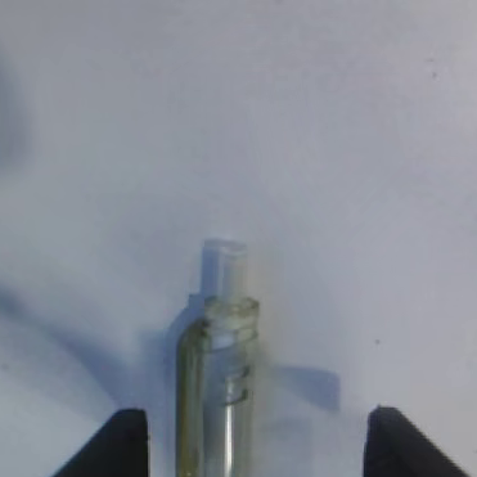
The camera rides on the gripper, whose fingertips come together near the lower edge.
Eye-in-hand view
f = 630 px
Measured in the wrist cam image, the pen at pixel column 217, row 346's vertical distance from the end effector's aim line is 2.0 centimetres up.
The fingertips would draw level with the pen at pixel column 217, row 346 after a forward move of 0.6 centimetres.
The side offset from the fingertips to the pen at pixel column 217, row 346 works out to 0.8 centimetres to the left.
